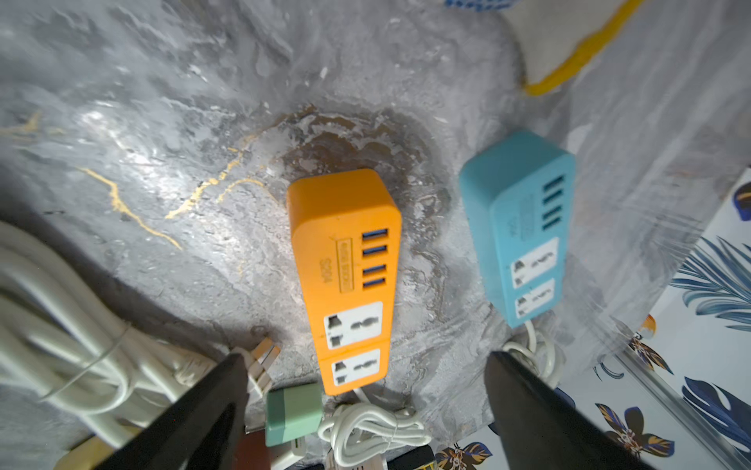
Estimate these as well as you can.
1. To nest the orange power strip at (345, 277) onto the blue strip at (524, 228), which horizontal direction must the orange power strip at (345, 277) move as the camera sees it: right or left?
Right
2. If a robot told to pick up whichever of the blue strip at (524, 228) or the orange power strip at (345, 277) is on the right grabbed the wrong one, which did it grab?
The orange power strip
